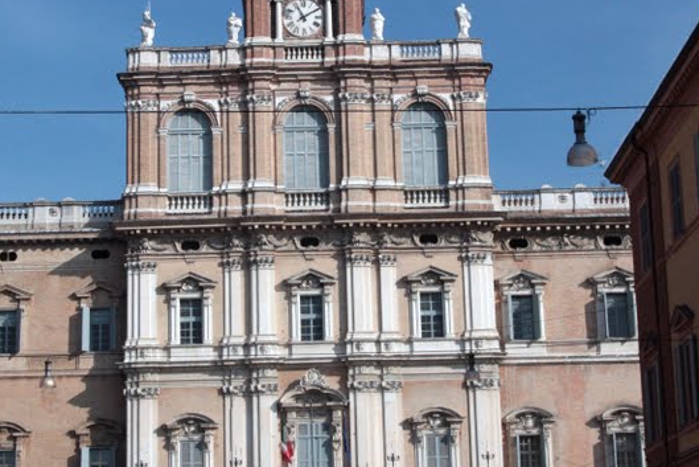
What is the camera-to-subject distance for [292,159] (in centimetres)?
6016

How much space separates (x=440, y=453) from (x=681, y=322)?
80.4ft

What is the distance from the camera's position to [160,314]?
58.7 m

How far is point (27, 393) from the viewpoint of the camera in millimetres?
59296

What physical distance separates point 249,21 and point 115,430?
17053mm

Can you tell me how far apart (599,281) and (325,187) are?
11306mm

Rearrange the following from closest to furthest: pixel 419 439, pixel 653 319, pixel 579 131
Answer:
pixel 579 131
pixel 653 319
pixel 419 439

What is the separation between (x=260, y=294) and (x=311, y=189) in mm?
4585

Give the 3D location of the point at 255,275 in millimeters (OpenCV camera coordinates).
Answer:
(-3595, 1620, 58541)

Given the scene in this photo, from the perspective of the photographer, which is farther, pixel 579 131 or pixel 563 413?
pixel 563 413

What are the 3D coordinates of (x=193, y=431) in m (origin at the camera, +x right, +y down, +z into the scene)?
(-5.90, 7.50, 57.77)

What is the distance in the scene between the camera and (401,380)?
57827mm

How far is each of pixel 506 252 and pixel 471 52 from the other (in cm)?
810

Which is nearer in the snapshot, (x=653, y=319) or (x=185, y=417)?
(x=653, y=319)

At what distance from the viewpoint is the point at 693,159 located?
109 ft

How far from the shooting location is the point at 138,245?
193ft

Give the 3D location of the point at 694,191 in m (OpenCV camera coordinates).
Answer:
(7.44, -0.91, 33.11)

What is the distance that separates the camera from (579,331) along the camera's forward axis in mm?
59618

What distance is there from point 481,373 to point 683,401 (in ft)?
75.7

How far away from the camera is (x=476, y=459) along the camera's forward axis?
188ft

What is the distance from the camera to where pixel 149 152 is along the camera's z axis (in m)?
59.8

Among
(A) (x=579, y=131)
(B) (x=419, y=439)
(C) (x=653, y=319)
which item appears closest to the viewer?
(A) (x=579, y=131)
